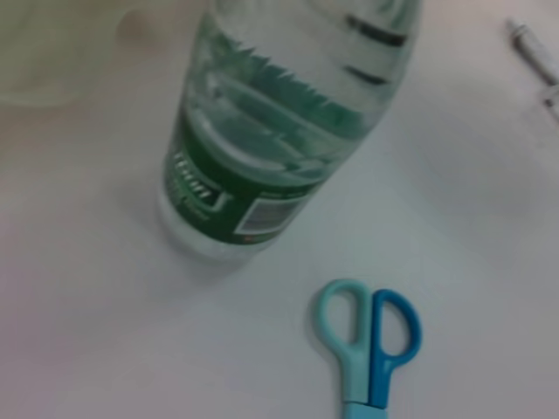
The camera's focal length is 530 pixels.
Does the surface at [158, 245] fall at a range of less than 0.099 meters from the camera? nope
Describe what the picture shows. A clear bottle with a green label and a pair of blue and teal scissors are on a white surface, with a silvery object and a pale rounded object partly in view at the edges.
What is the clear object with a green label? It is a plastic bottle.
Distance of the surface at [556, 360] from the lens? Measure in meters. The depth is 0.277 meters.
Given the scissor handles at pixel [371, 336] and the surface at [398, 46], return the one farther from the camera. I'd go with the scissor handles at pixel [371, 336].
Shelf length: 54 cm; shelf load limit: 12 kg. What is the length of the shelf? The shelf is 54 cm long.
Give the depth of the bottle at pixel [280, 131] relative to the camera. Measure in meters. About 0.149 meters from the camera.
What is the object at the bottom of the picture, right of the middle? It is a pair of scissors.
